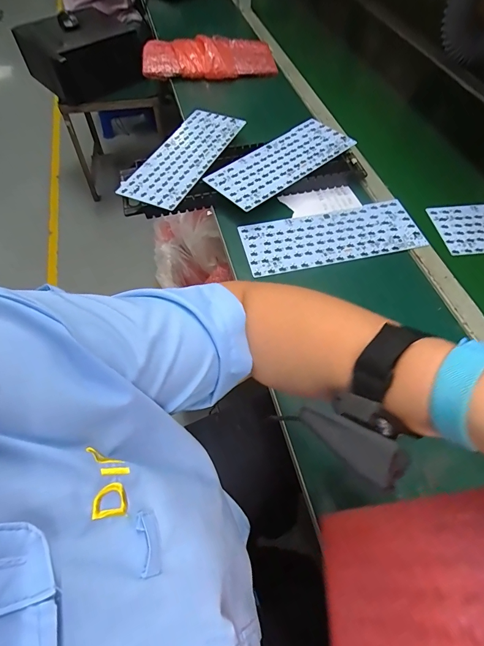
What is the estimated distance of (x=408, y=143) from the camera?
1.297m

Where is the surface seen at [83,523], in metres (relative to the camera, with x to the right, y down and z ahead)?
(-0.084, 0.106, 0.188)

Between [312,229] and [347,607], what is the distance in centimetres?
52.5

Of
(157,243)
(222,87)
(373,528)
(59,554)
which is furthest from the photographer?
(157,243)

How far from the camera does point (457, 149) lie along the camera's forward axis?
43.95 inches

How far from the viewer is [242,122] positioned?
0.746 meters

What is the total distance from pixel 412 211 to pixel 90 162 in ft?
5.381

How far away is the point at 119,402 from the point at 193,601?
13.0 centimetres

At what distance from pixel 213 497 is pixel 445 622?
0.556 feet

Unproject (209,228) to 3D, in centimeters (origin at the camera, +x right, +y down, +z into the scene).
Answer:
(-9.4, -27.6, 104.0)

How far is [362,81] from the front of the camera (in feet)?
5.411

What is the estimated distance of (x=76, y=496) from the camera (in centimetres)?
18.9

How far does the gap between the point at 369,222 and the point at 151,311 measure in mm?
509

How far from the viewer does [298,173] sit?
0.672 m

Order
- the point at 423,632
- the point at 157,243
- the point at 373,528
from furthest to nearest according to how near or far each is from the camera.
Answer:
the point at 157,243 → the point at 373,528 → the point at 423,632

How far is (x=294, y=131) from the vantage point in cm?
73.6

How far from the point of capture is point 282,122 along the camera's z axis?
102.5cm

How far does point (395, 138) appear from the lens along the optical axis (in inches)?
56.83

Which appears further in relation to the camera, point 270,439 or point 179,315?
point 270,439

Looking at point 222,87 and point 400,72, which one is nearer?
point 222,87

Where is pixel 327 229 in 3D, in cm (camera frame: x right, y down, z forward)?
(15.2, -16.7, 63.3)

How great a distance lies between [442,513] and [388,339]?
127mm

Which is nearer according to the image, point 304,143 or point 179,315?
point 179,315
